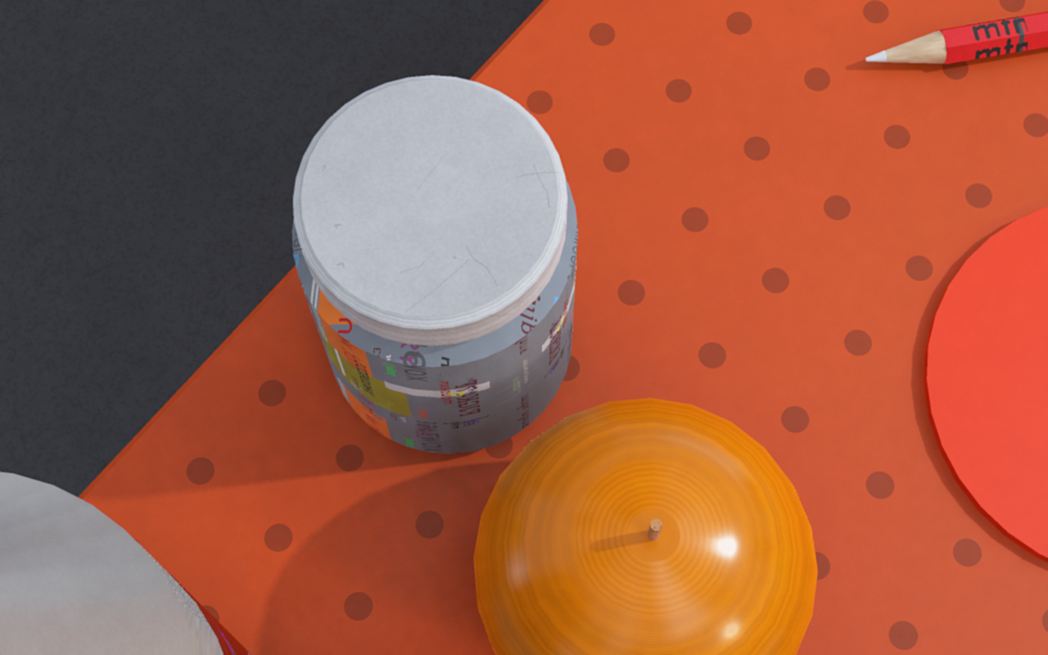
Looking through the camera, the jar at (439, 260) is about 0.376 meters away.
When point (105, 106) and point (653, 482) are compared by distance to the camera, the closer is point (653, 482).
As the crow flies, the jar at (439, 260) to point (539, 228) is 0.022 meters.
The z-distance from the camera to point (710, 381) is 0.471 meters.
